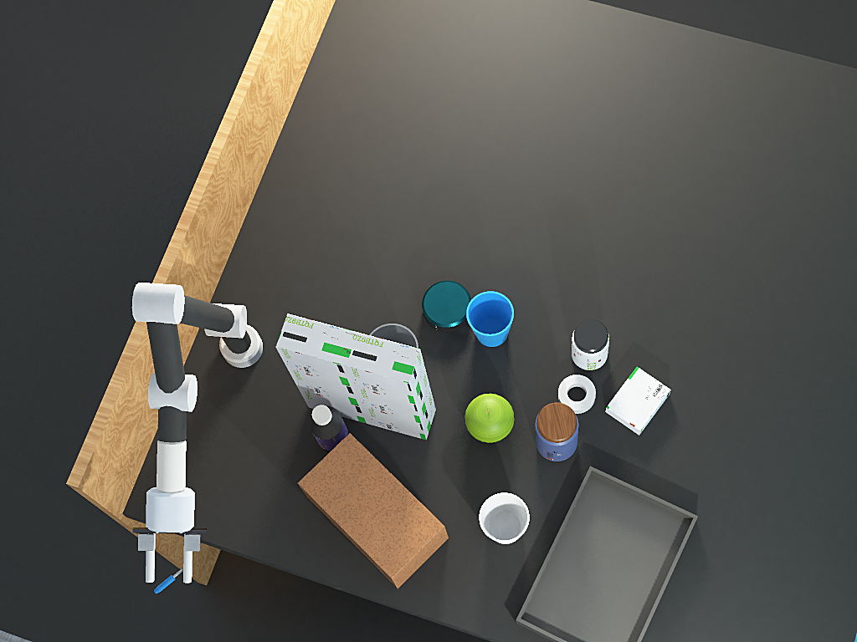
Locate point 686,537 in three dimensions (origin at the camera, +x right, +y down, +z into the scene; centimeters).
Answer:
(41.0, 34.4, 234.9)

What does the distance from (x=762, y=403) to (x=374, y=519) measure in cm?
67.0

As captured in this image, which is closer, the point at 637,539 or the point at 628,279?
the point at 637,539

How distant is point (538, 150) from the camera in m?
2.631

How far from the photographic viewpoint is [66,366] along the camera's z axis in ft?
10.745

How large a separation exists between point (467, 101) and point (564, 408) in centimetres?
64.9

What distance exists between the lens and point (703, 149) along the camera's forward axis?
2.607 m

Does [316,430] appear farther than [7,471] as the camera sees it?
No

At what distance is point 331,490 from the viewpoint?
2351 millimetres

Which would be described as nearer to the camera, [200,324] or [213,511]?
[200,324]

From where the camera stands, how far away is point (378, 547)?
231.5 cm

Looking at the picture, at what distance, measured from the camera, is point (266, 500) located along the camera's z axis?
2.454m

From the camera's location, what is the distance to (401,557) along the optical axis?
2.306m

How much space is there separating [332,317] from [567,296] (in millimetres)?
405

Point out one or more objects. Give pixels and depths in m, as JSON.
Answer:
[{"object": "box", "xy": [373, 510], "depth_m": 2.335}, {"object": "bottle", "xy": [327, 426], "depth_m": 2.361}]

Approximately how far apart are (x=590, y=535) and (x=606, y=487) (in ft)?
0.273

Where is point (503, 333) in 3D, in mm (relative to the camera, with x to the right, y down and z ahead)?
(123, 20, 2433)

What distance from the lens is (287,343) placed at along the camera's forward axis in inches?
86.52
